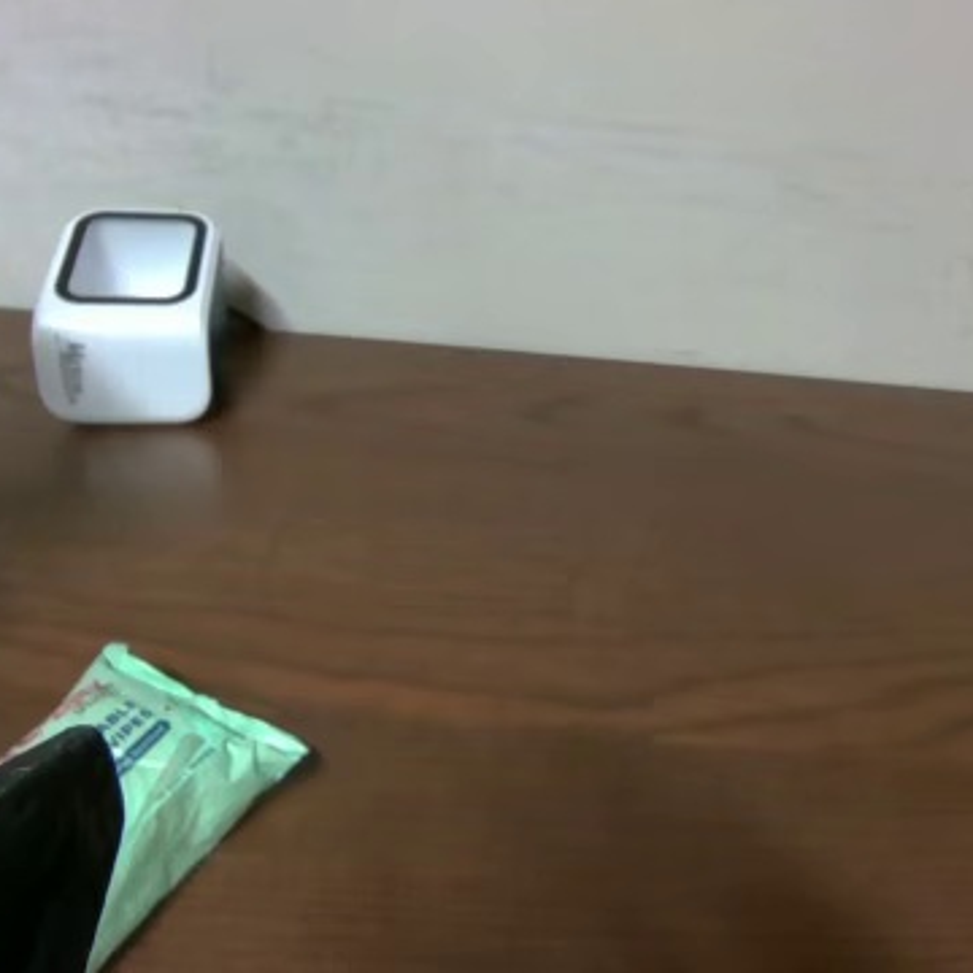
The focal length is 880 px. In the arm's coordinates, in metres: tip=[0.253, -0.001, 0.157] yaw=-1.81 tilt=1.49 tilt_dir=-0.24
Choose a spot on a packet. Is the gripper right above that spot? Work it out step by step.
Packet: pixel (198, 755)
Going straight down, the gripper lands: below the picture
Offset right in the picture ≈ -0.100 m
Offset up in the picture ≈ 0.121 m
Picture right, in the arm's axes = (cos(yaw), sin(yaw)) = (cos(-1.81), sin(-1.81)) = (-0.237, -0.972)
Picture up, in the arm's axes = (-sin(yaw), cos(yaw)) = (0.972, -0.237)
Move = offset right × picture right + offset up × picture up = -0.100 × (-0.237, -0.972) + 0.121 × (0.972, -0.237) = (0.141, 0.069) m
Goal = tip + move = (0.253, -0.001) + (0.141, 0.069) = (0.394, 0.068) m
Distance to move = √(0.141² + 0.069²) = 0.157 m
Lined up (within 0.02 m)? 0.157 ≥ 0.02, so no
